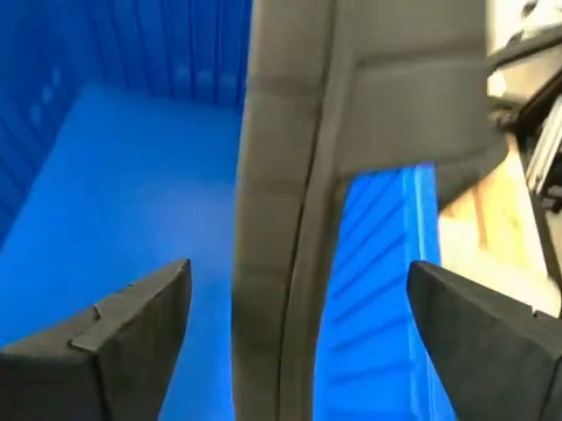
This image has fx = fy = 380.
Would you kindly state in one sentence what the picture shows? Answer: The picture shows dark grey gripper parts and a segmented grey form in front of a blue container with ridged walls.
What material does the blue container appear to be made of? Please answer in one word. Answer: Plastic
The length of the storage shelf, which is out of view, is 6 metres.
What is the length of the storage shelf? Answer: The storage shelf is 6 metres long.
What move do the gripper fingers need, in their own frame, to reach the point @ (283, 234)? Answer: left by 1 centimetre; up by 2 centimetres; back by 1 centimetre
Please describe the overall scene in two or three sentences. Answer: The view looks down into a blue container with ridged sides and a smooth floor. A dark grey, segmented form extends down through the middle of the view, and two dark grey gripper fingers appear at the lower left and lower right. Beyond the container on the right, there is a pale, wood-coloured surface with some dark and light items that are out of focus.
